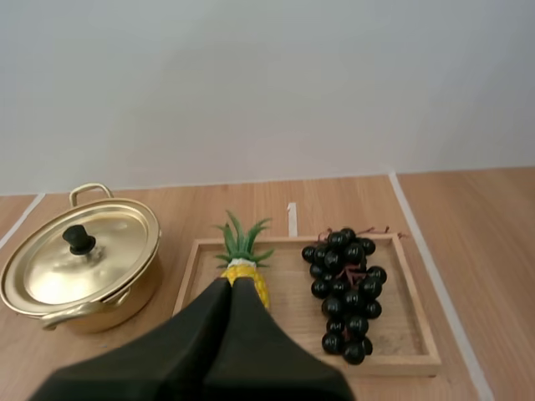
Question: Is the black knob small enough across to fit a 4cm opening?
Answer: yes

